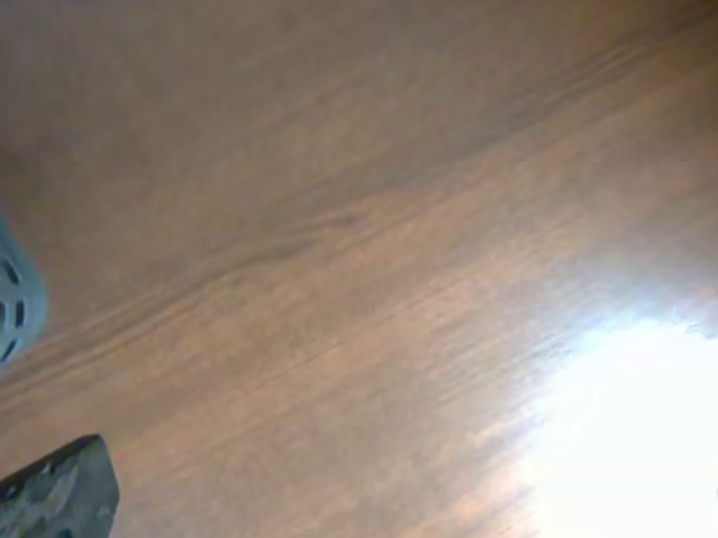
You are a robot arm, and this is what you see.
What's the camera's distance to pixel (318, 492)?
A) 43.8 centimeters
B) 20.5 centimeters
A) 43.8 centimeters
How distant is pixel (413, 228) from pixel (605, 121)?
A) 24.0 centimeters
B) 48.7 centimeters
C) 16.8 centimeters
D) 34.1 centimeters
C) 16.8 centimeters
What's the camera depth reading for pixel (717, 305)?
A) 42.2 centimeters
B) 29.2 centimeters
A) 42.2 centimeters
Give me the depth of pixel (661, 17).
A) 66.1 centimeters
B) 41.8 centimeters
B) 41.8 centimeters
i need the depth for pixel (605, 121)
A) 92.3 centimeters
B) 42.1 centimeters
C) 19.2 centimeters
B) 42.1 centimeters
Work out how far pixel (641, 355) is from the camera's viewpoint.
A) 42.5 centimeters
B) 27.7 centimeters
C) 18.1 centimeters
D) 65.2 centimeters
A) 42.5 centimeters
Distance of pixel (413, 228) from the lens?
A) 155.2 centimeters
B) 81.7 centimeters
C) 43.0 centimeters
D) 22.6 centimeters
C) 43.0 centimeters
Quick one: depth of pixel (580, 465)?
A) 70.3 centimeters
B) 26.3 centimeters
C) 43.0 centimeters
C) 43.0 centimeters
